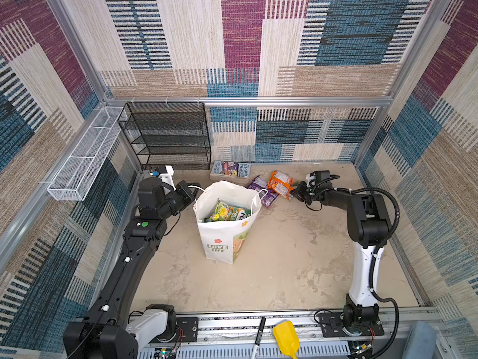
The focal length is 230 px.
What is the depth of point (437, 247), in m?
0.776
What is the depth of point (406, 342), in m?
0.717
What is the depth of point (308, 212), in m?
1.042
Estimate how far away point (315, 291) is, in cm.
82.8
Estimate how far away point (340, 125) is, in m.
1.120
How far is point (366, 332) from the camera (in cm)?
73.6
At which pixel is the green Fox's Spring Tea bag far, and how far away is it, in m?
(222, 211), 0.843 m
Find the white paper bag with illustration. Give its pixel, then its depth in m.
(227, 213), 0.847 m
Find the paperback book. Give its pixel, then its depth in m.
(234, 169), 1.196 m
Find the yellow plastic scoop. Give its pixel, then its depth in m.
(286, 335), 0.733 m
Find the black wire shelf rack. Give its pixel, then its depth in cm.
(154, 126), 107.2 cm
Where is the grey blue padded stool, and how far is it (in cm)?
(421, 342), 69.5 cm
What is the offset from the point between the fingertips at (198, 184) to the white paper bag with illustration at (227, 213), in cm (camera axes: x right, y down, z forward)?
9.2, 10.9, 8.6
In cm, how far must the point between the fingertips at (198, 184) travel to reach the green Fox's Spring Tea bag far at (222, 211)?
15.0
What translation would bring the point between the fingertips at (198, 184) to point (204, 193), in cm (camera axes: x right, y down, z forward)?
1.5, 3.2, 2.6
